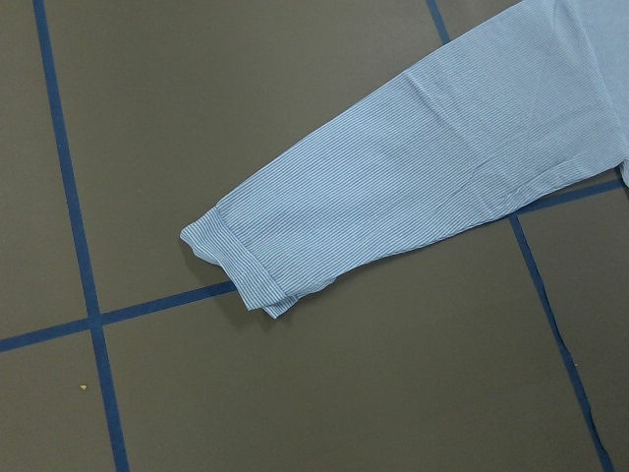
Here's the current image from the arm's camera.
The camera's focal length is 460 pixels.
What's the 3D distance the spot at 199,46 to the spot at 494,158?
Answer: approx. 31.8 cm
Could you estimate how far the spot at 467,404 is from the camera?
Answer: approx. 40.4 cm
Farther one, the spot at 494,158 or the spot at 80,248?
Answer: the spot at 494,158
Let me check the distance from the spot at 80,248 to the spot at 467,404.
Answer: approx. 36.5 cm
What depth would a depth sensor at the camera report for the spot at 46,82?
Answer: approx. 42.7 cm
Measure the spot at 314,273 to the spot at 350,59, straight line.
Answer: approx. 22.9 cm
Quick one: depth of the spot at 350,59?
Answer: approx. 47.2 cm
